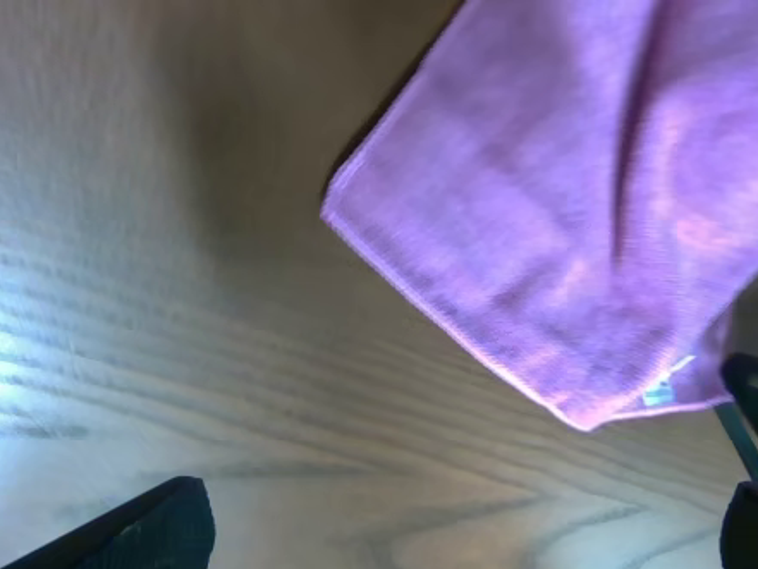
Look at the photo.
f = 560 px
To line the gripper up with the lilac cloth @ (x=588, y=172), it needs to move 6.0 centimetres right.
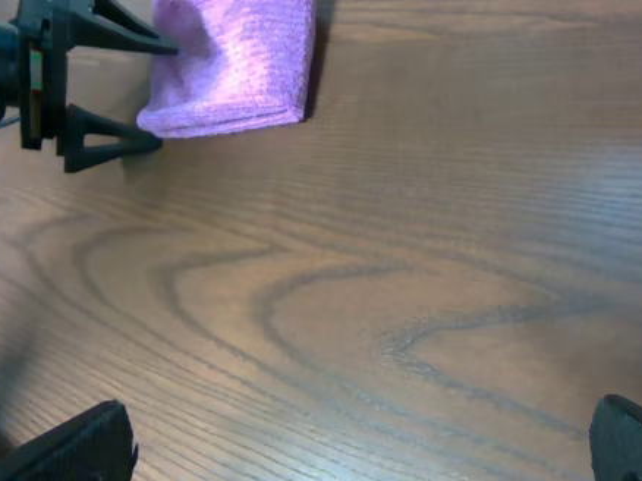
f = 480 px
To line the gripper up with the lilac cloth @ (x=232, y=85), it needs to move 9.5 centimetres left.
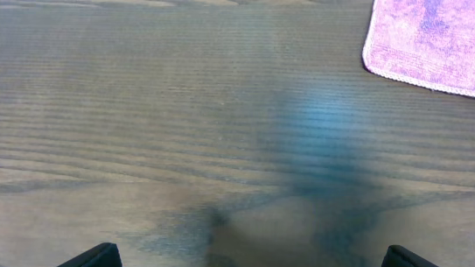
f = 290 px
To line the gripper up with the lilac cloth @ (x=444, y=45), it needs to move 15.9 centimetres right.
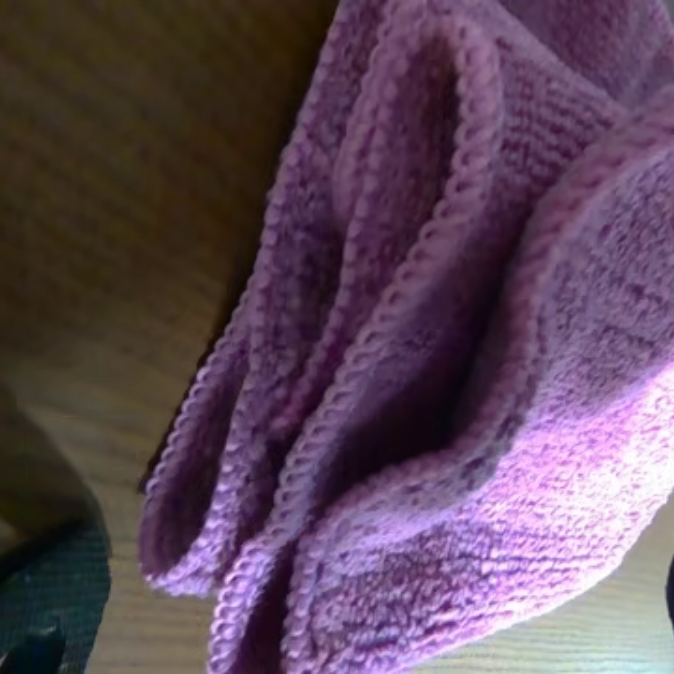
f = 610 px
To line the gripper up with the cloth @ (x=570, y=208), it needs to move 2.3 centimetres right.
